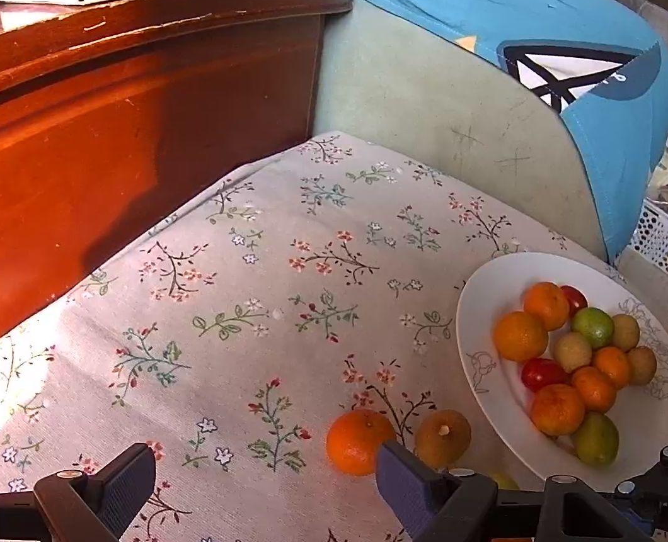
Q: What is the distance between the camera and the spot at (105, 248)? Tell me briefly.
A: Its depth is about 0.295 meters.
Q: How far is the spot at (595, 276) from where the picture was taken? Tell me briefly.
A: Maybe 0.341 meters.
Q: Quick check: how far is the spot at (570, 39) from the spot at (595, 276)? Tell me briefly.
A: Roughly 0.190 meters in a straight line.
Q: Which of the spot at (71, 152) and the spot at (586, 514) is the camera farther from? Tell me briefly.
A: That's the spot at (71, 152).
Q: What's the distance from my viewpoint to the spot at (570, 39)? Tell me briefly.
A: Roughly 0.309 meters.
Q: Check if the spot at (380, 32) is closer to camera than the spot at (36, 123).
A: no
